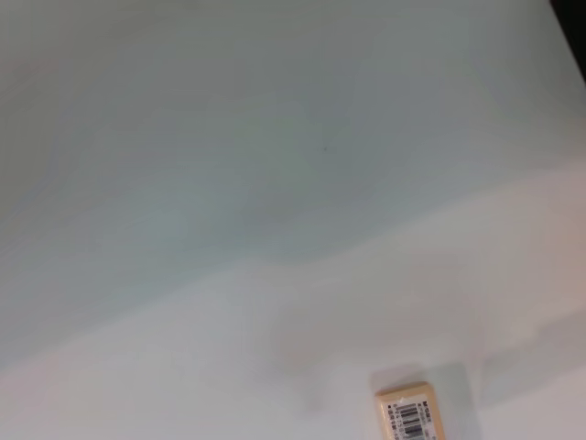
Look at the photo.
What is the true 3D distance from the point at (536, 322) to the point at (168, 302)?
~0.154 m
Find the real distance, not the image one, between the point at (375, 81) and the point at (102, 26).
~0.126 m
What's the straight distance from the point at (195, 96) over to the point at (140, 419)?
~0.138 m
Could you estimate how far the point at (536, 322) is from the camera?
~0.234 m
